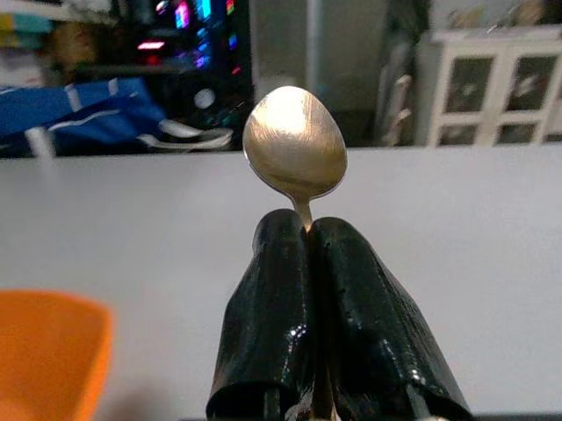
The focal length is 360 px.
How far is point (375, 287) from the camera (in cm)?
6.4
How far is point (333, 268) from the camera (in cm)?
7.1
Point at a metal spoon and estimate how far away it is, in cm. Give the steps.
Location: (296, 155)
Edge pixels: (256, 105), (336, 187)
Span in the image = √((336 - 256)² + (187 - 105)²) = 115 px
Actual span ≈ 4.1 cm
Depth = focal length × actual span / span in the image = 360 × 4.1 / 115 = 12.8 cm
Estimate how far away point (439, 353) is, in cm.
6.2
